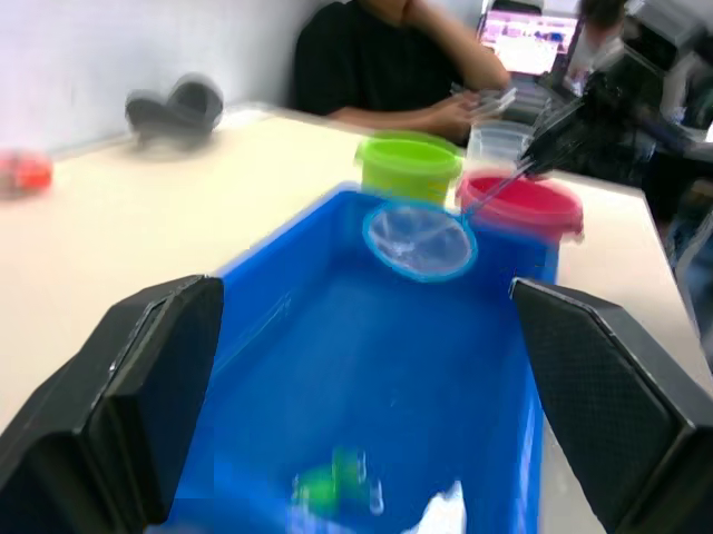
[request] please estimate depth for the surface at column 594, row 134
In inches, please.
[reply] Looks like 12.1 in.
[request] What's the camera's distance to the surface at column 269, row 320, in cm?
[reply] About 31.8 cm.
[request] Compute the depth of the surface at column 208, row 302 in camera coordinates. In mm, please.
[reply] The depth is 88 mm.
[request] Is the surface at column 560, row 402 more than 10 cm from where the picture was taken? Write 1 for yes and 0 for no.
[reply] 0
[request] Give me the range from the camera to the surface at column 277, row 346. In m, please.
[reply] Depth: 0.304 m.
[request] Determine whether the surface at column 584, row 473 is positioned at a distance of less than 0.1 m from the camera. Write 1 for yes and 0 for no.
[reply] 1
